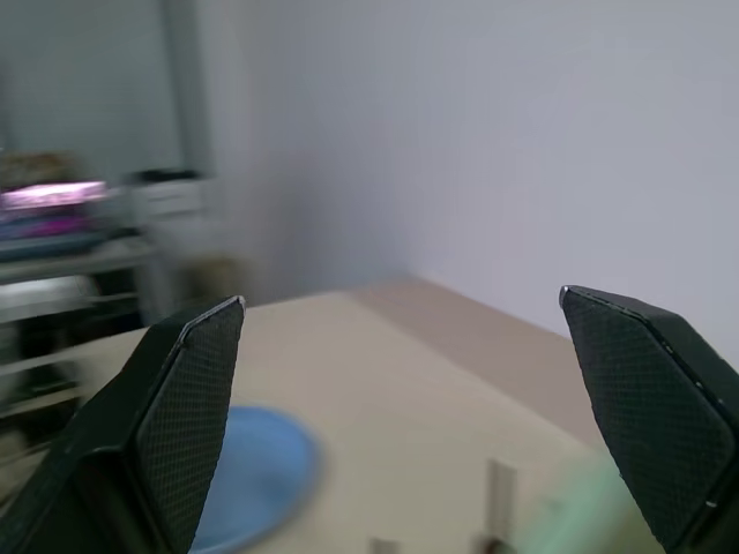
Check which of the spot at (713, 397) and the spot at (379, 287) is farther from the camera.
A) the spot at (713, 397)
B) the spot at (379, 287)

B

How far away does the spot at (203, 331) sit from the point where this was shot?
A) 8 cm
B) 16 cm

A

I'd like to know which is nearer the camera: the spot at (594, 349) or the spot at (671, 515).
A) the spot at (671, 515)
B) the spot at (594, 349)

A

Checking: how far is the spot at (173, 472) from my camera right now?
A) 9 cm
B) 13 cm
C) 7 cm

C

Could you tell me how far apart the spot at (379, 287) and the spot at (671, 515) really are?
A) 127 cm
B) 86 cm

B

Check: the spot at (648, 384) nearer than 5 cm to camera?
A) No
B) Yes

A

